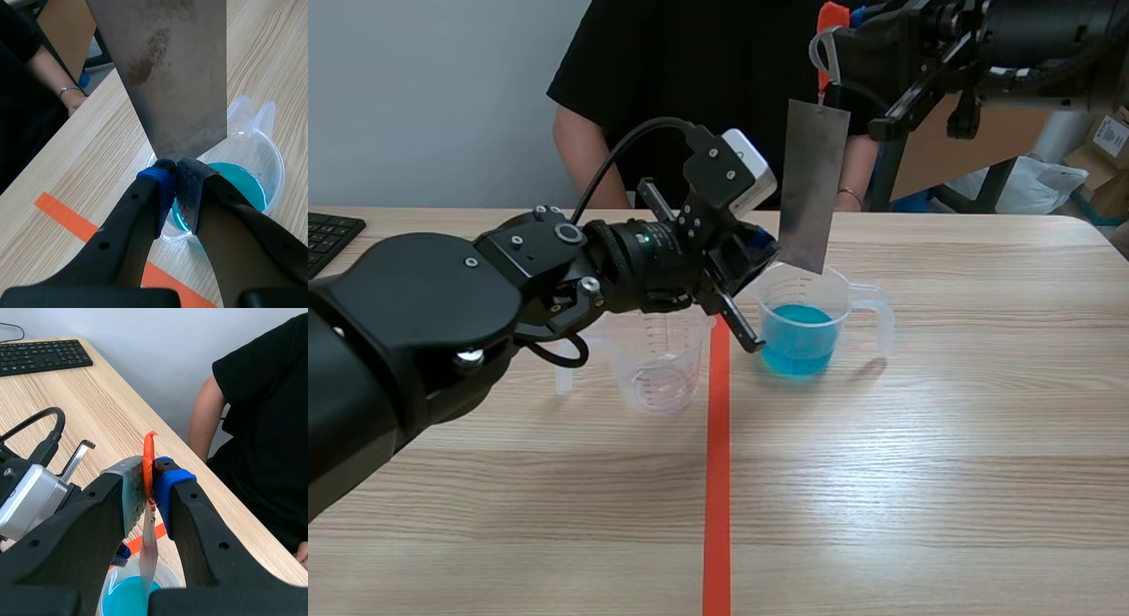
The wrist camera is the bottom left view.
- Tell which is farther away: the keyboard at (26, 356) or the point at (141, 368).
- The farther one is the point at (141, 368).
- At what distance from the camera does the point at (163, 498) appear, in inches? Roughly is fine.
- I'd say 4in.
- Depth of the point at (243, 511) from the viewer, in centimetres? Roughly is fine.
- The camera is 47cm from the point at (243, 511).
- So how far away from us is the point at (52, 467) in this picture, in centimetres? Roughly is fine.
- I'd say 47cm.
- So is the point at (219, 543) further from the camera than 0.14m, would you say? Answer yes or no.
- No
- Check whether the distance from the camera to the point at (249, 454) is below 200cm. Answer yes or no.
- Yes
